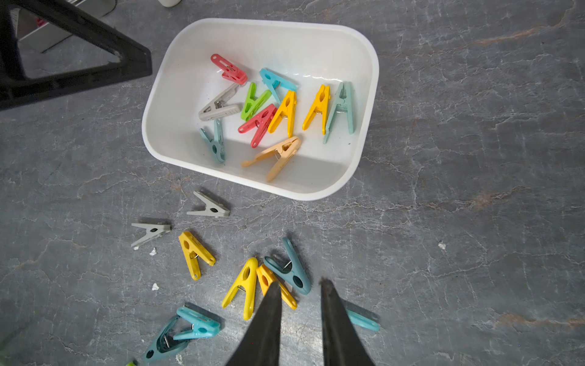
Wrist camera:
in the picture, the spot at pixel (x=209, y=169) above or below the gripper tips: above
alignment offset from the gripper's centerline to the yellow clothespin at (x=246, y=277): left 0.058 m / down 0.111 m
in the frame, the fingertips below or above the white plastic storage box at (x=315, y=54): below
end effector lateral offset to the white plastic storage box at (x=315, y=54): right 0.019 m
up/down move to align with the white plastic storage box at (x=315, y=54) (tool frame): up 0.100 m
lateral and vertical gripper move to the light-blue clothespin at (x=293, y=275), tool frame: left 0.004 m / down 0.094 m
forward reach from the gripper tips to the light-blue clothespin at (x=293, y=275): 0.089 m
